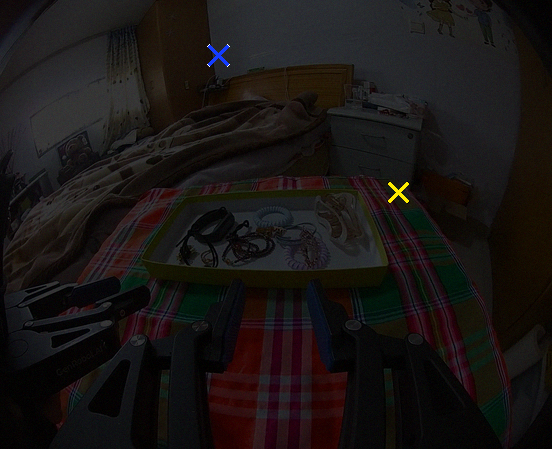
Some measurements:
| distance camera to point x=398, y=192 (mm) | 345 |
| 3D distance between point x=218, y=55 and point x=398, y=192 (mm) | 2220 |
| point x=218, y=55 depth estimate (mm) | 1528 |
